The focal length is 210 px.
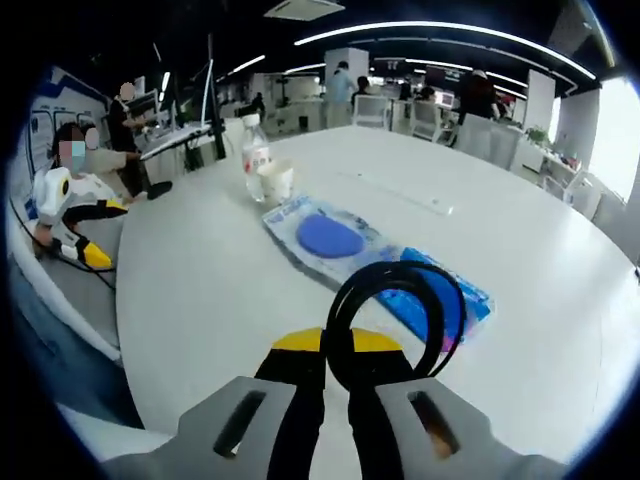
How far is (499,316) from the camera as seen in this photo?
0.639 ft

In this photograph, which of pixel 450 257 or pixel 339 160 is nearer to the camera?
pixel 450 257

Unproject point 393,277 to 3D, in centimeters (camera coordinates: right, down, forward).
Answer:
(3.8, 2.8, 12.7)

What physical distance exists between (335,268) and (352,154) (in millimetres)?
495

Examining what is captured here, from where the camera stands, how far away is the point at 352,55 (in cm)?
391.2

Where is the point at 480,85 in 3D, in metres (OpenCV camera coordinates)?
(1.673, -1.670, 1.499)

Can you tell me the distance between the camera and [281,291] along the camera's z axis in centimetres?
24.8

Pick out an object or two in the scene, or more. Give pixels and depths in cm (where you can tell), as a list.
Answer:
- thin white strip (400, 192): 44.6 cm
- water bottle (257, 153)
- blue disc (330, 239): 30.5 cm
- black cable coil (398, 316)
- small blue packet (444, 299)
- paper cup (275, 181): 33.6 cm

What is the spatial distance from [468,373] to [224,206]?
1.653ft

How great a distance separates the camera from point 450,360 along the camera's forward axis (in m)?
0.166

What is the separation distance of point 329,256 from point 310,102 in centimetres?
494.3

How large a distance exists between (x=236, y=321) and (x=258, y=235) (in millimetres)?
158

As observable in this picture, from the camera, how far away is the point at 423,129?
244.4cm

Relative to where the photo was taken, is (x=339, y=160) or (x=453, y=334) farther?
(x=339, y=160)

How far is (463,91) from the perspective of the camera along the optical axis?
5.638 feet

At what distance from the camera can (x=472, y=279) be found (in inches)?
9.81

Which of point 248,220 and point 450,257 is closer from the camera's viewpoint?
point 450,257

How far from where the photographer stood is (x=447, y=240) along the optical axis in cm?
31.6
